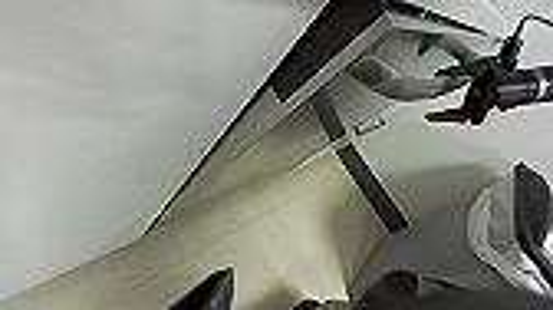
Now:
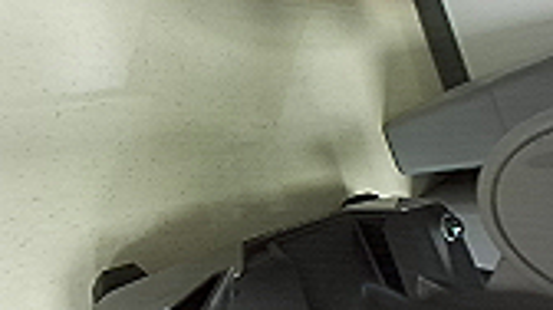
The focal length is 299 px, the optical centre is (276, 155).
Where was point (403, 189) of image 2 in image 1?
[341, 275]
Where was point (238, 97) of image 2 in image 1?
[182, 251]
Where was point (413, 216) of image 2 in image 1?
out of view
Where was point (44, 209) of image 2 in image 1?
out of view
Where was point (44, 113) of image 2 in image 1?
out of view
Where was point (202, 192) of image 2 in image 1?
out of view
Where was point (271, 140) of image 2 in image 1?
hidden
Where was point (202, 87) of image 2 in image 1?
[150, 255]
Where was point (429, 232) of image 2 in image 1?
out of view
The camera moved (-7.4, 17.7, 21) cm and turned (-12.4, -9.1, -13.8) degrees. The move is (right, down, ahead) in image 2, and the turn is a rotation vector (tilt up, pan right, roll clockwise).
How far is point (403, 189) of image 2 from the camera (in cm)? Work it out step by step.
Match in image 1: (341, 275)
Lens distortion: small
Corrected for the turn = (341, 275) rotated by (12.4, 9.1, 13.8) degrees = (364, 226)
Parallax in x = 364 − 403 = -39 px
Pixels from centre = 364 − 276 = 88 px
Depth = (focal length × move right − pixels from centre × move ahead) ÷ parallax = (299 × (-7.4) − 88 × 21) ÷ (-39) = (-2212.6 − 1848) ÷ (-39) = -4060.6 ÷ (-39) = 104.1 cm
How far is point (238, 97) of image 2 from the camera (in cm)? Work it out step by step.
Match in image 1: (182, 251)
Lens distortion: small
Corrected for the turn = (182, 251) rotated by (12.4, 9.1, 13.8) degrees = (223, 164)
Parallax in y = 164 − 97 = 67 px
Pixels from centre = 164 − 155 = 9 px
Depth = (focal length × move down − pixels from centre × move ahead) ÷ parallax = (299 × 17.7 − 9 × 21) ÷ 67 = (5292.3 − 189) ÷ 67 = 5103.3 ÷ 67 = 76.2 cm
